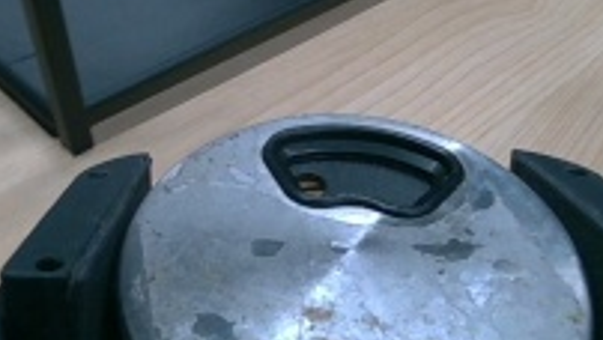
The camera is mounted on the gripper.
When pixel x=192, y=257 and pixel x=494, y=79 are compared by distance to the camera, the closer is pixel x=192, y=257.
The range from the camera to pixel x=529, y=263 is 3 inches.
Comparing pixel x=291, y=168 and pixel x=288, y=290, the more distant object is pixel x=291, y=168.
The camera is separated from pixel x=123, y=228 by 3 inches.
